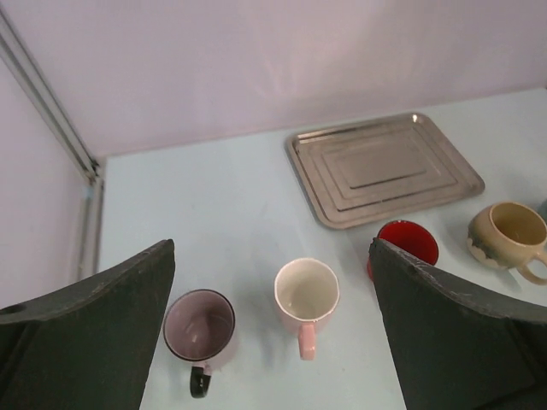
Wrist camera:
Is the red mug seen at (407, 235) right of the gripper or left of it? Right, judging by the image.
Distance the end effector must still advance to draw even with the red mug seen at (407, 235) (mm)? 216 millimeters more.
